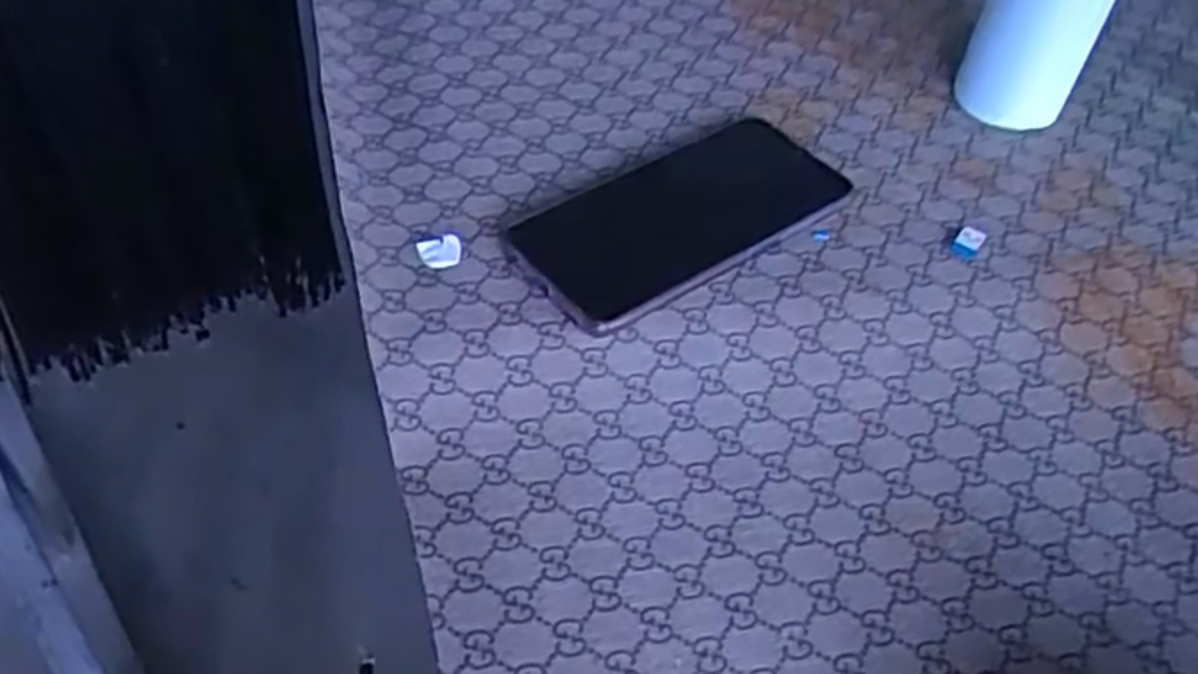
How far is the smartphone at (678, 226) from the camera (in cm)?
46.9
